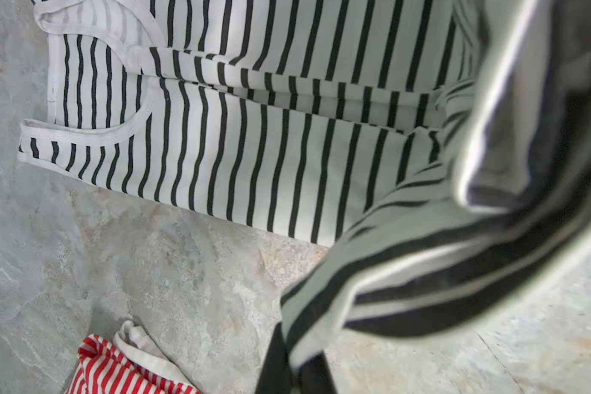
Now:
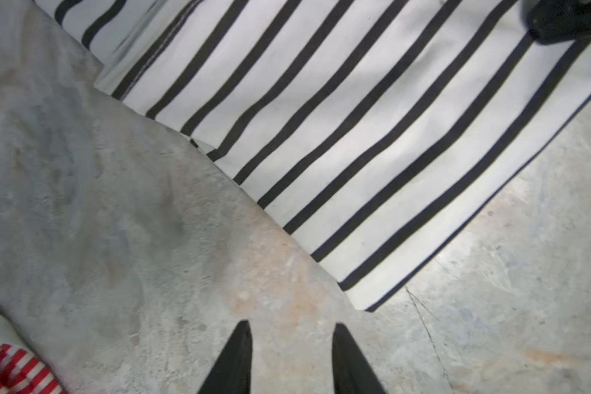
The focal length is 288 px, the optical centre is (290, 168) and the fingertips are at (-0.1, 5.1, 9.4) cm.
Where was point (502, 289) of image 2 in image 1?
[533, 291]
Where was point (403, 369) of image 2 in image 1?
[468, 370]
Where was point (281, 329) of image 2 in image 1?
[360, 349]
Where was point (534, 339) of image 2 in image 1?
[580, 329]
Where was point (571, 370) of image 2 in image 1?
out of view
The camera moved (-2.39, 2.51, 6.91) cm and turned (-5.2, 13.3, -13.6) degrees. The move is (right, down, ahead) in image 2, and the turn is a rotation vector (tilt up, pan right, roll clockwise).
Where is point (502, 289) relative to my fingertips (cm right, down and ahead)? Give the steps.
In image 1: (533, 291)
Lens distortion: small
With the camera's turn undone = (533, 291) rotated by (5.2, -13.3, 13.6) degrees = (405, 285)
Parallax in x = 405 − 502 = -97 px
Pixels from centre = 405 − 290 = 115 px
Depth = (focal length × move right − pixels from centre × move ahead) ÷ parallax = (288 × (-2.39) − 115 × 6.91) ÷ (-97) = (-688.32 − 794.65) ÷ (-97) = -1482.97 ÷ (-97) = 15.3 cm
Right of the camera ≈ 11.3 cm
Down from the camera ≈ 6.0 cm
Offset = (right, down, depth) − fingertips = (11.3, 6.0, 15.3) − (-0.1, 5.1, 9.4) = (11.4, 0.9, 5.9) cm
Would the fingertips close on that exact spot? no
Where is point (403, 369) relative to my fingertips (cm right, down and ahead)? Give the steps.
In image 1: (468, 370)
Lens distortion: small
With the camera's turn undone = (468, 370) rotated by (5.2, -13.3, 13.6) degrees = (339, 342)
Parallax in x = 339 − 403 = -64 px
Pixels from centre = 339 − 290 = 49 px
Depth = (focal length × move right − pixels from centre × move ahead) ÷ parallax = (288 × (-2.39) − 49 × 6.91) ÷ (-64) = (-688.32 − 338.59) ÷ (-64) = -1026.91 ÷ (-64) = 16.0 cm
Right of the camera ≈ 6.4 cm
Down from the camera ≈ 10.4 cm
Offset = (right, down, depth) − fingertips = (6.4, 10.4, 16.0) − (-0.1, 5.1, 9.4) = (6.5, 5.3, 6.6) cm
Would the fingertips close on that exact spot? no
